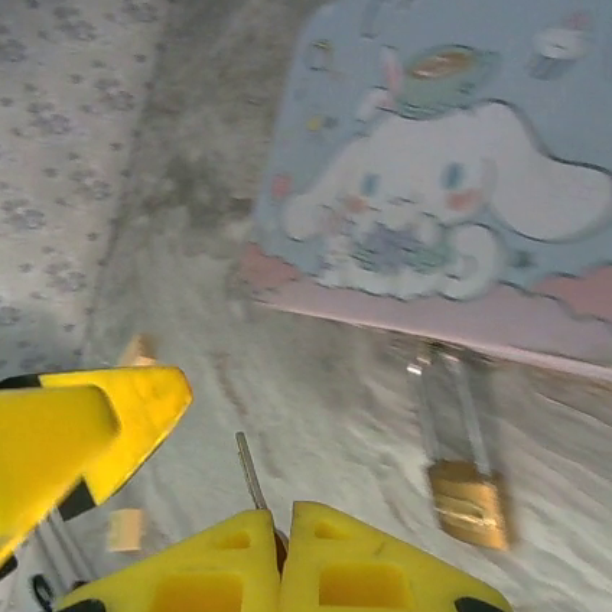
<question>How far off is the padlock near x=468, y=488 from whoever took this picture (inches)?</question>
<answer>7.6 in</answer>
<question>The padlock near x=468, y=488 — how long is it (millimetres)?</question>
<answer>82 mm</answer>
